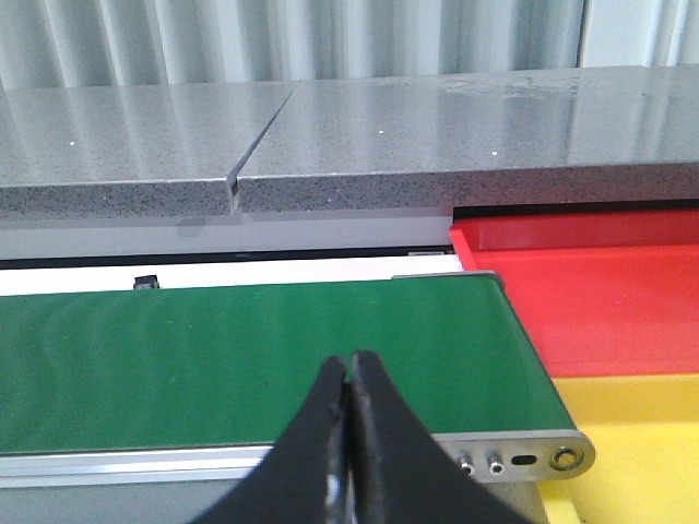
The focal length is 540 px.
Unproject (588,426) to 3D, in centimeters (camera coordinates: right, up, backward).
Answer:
(15.2, -11.1, -34.1)

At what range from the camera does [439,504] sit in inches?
2.48

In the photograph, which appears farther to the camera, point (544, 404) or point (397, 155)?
point (397, 155)

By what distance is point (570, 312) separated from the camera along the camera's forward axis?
45.8 centimetres

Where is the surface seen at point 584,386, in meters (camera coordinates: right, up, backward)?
(0.149, -0.086, -0.338)

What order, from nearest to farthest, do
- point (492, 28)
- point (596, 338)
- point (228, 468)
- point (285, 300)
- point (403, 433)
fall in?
point (403, 433) → point (228, 468) → point (285, 300) → point (596, 338) → point (492, 28)

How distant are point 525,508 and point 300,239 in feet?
1.199

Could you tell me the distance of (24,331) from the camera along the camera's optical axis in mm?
347

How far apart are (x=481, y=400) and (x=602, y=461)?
106 millimetres

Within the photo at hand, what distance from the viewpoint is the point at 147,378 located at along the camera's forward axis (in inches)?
11.78

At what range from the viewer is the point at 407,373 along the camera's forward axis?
11.51 inches

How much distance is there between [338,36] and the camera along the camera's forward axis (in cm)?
104.4

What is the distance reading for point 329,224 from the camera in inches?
21.99

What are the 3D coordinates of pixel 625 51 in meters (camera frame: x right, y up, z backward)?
(0.520, 0.368, -1.011)

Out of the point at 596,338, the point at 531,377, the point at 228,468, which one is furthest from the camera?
the point at 596,338

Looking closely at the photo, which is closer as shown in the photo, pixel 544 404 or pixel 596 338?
pixel 544 404

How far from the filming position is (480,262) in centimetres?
54.3

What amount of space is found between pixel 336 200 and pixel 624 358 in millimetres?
283

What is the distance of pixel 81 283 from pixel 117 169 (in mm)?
122

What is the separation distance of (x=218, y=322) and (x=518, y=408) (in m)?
0.187

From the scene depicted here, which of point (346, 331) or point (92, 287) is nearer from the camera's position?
point (346, 331)

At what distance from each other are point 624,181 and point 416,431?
510 mm

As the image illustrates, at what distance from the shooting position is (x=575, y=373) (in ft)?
1.119
